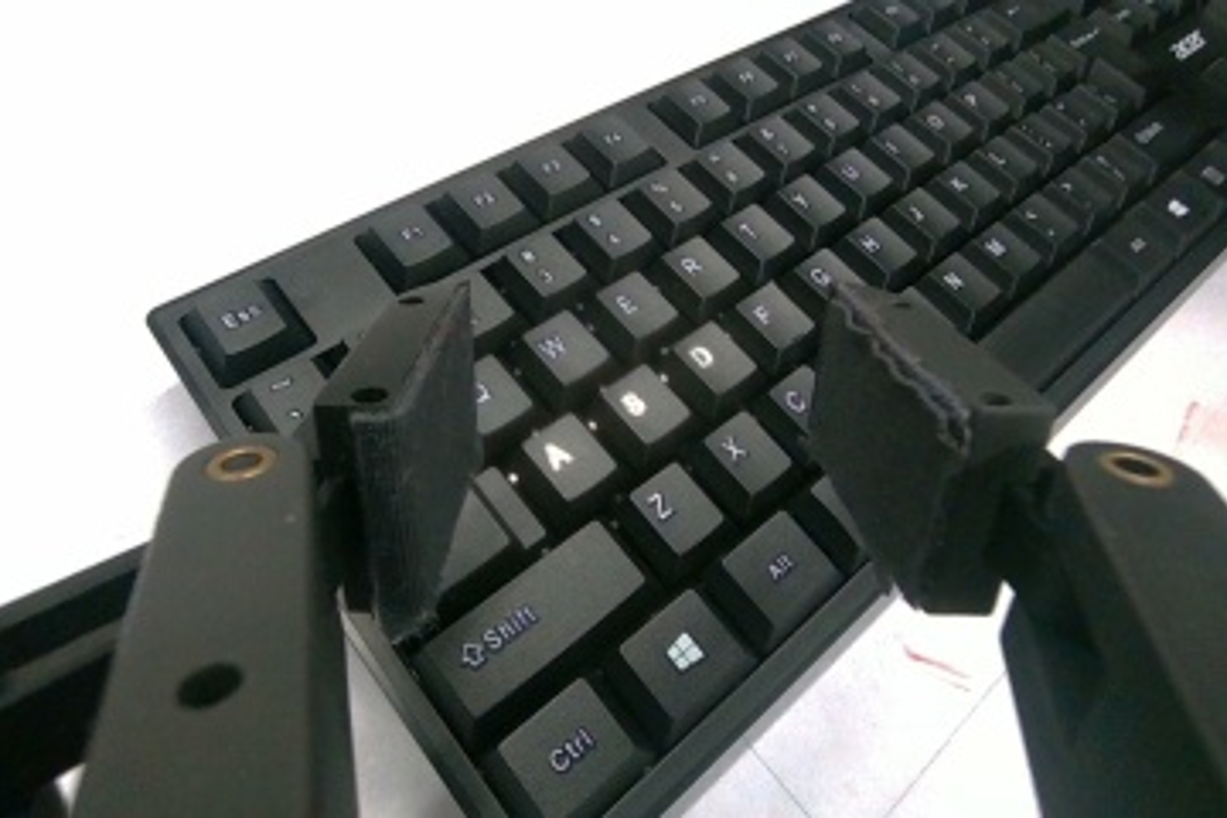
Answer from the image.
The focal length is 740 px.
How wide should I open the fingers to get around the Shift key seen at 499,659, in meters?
0.018 m.

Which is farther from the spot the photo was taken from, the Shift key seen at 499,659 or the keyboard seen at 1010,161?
The keyboard.

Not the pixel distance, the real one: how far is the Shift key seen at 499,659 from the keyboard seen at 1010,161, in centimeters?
18.3 cm.

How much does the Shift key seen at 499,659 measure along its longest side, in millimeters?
38 mm.

